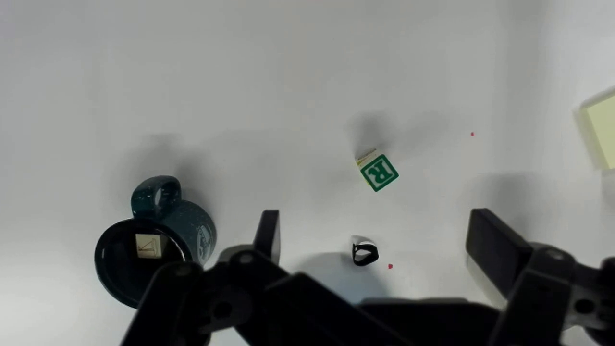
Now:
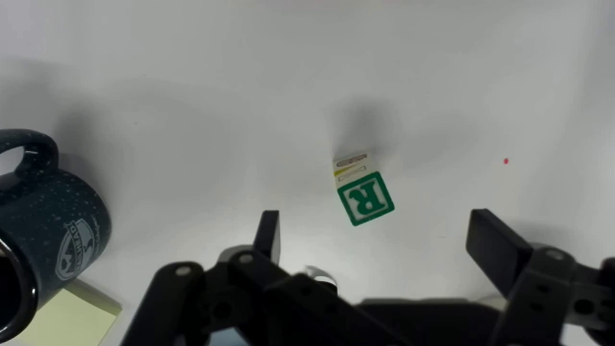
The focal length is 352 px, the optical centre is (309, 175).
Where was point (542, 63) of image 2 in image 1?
[477, 67]
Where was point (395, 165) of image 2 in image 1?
[397, 152]
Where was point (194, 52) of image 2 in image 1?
[255, 107]
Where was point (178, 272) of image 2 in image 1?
on the gripper
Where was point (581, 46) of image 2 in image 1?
[499, 51]
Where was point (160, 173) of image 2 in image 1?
[245, 189]
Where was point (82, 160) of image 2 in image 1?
[194, 191]
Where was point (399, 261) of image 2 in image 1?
[417, 219]
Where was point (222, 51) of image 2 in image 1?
[273, 103]
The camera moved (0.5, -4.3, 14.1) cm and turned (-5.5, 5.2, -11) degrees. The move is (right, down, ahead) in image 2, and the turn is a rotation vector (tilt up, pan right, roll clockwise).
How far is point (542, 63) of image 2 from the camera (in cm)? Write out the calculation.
Match in image 1: (477, 67)
Lens distortion: small
Corrected for the turn = (477, 67) rotated by (5.5, -5.2, 11) degrees = (464, 65)
Disparity in x = 464 − 542 = -78 px
Pixels from centre = 464 − 309 = 155 px
Depth = (focal length × move right − pixels from centre × move ahead) ÷ disparity = (352 × 0.5 − 155 × 14.1) ÷ (-78) = (176 − 2185.5) ÷ (-78) = -2009.5 ÷ (-78) = 25.8 cm
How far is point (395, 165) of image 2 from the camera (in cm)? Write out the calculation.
Match in image 1: (397, 152)
Lens distortion: small
Corrected for the turn = (397, 152) rotated by (5.5, -5.2, 11) degrees = (370, 133)
Disparity in y = 133 − 165 = -32 px
Pixels from centre = 133 − 175 = -42 px
Depth = (focal length × move down − pixels from centre × move ahead) ÷ disparity = (352 × (-4.3) − (-42) × 14.1) ÷ (-32) = (-1513.6 − (-592.2)) ÷ (-32) = -921.4 ÷ (-32) = 28.8 cm
